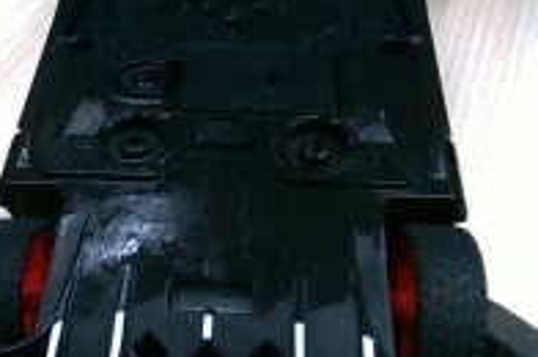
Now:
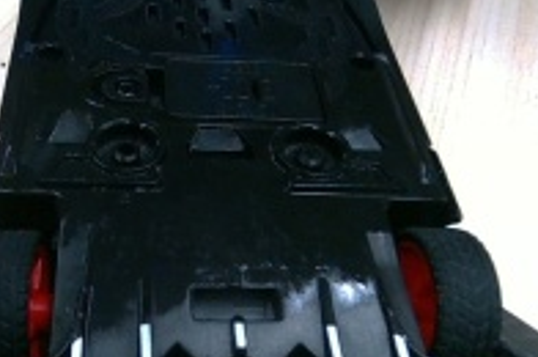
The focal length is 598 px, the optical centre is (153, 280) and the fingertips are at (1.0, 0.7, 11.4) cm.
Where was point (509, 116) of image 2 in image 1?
out of view
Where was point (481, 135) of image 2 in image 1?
[531, 125]
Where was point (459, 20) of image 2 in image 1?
[513, 10]
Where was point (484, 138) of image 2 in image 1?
[534, 128]
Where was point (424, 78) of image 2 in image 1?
[475, 66]
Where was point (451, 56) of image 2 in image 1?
[503, 45]
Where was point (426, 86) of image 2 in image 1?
[477, 75]
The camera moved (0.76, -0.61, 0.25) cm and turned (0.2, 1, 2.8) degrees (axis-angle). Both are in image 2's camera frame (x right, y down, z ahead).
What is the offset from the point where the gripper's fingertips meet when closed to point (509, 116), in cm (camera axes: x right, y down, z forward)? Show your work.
Match in image 1: out of view, so can't triangulate
Depth ~ 13.2 cm
Right of the camera = (x - centre x) * depth / focal length = (509 - 153) * 13.2 / 598 = 7.9 cm
Down from the camera = (y - centre y) * depth / focal length = (116 - 280) * 13.2 / 598 = -3.6 cm
From the fingertips = (right, down, depth) - fingertips = (7.9, -3.6, 13.2) - (1.0, 0.7, 11.4) = (6.9, -4.3, 1.8) cm
Between the fingers? no
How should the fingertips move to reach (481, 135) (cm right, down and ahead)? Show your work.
Match in image 1: (531, 125)
Lens distortion: small
Corrected for the turn = (531, 125) rotated by (-0.2, -1, -2.8) degrees = (508, 111)
Parallax in x = 508 - 481 = 27 px
Pixels from centre = 508 - 153 = 355 px
Depth = (focal length * move right - pixels from centre * move ahead) / parallax = (598 * 0.76 - 355 * 0.25) / 27 = (454.48 - 88.75) / 27 = 365.73 / 27 = 13.5 cm
Right of the camera = (x - centre x) * depth / focal length = (481 - 153) * 13.5 / 598 = 7.4 cm
Down from the camera = (y - centre y) * depth / focal length = (135 - 280) * 13.5 / 598 = -3.3 cm
From the fingertips = (right, down, depth) - fingertips = (7.4, -3.3, 13.5) - (1.0, 0.7, 11.4) = (6.4, -4.0, 2.1) cm
Between the fingers? no
